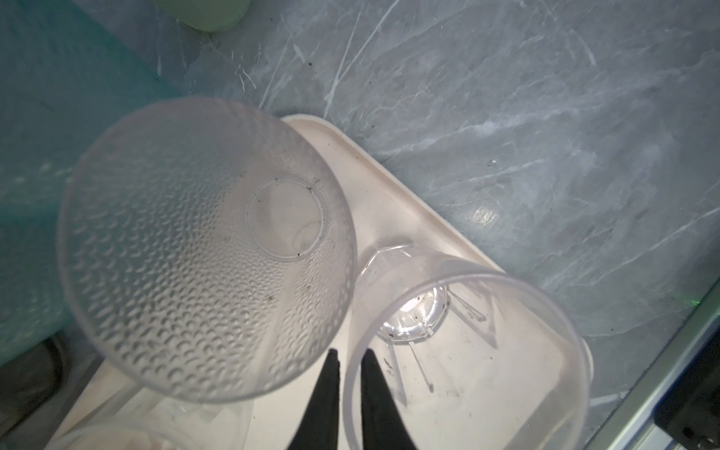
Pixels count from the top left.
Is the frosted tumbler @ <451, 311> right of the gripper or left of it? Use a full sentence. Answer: In this image, the frosted tumbler @ <451, 311> sits on the gripper's right.
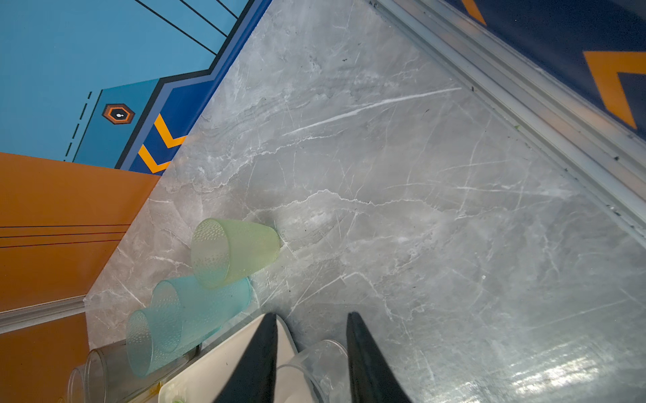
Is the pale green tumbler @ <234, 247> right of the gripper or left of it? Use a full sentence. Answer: In this image, the pale green tumbler @ <234, 247> sits on the gripper's left.
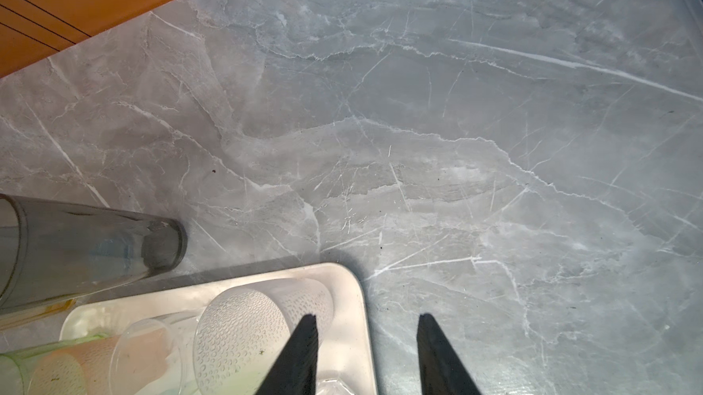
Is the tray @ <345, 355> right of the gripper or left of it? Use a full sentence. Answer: In this image, the tray @ <345, 355> sits on the gripper's left.
